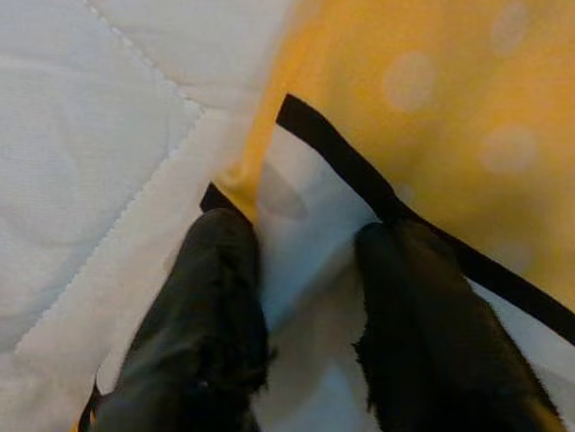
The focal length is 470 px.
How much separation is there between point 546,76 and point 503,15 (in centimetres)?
1.5

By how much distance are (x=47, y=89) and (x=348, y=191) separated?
72mm

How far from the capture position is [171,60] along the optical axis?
0.336 feet

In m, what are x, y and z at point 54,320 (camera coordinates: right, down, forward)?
(-0.059, 0.026, 0.117)

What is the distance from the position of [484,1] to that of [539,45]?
14 mm

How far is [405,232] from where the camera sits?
0.258ft

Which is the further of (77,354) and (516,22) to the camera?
(77,354)

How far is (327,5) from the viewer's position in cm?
8.8

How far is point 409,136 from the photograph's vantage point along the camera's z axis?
0.291 ft

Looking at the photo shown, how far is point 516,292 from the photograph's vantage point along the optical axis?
0.10 meters

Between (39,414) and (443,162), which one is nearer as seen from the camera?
(443,162)

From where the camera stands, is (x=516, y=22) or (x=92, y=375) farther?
(x=92, y=375)

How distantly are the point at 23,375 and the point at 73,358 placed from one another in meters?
0.02

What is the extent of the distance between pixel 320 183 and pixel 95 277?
6.5 cm

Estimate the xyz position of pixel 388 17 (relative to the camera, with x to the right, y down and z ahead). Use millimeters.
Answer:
(18, -36, 84)

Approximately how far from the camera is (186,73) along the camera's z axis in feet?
0.34

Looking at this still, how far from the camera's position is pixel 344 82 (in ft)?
0.28

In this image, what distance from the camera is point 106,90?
104 millimetres

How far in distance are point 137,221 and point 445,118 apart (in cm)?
7.2

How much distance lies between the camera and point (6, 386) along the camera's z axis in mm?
125

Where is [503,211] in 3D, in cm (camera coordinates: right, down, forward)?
(4.4, -0.1, 9.7)
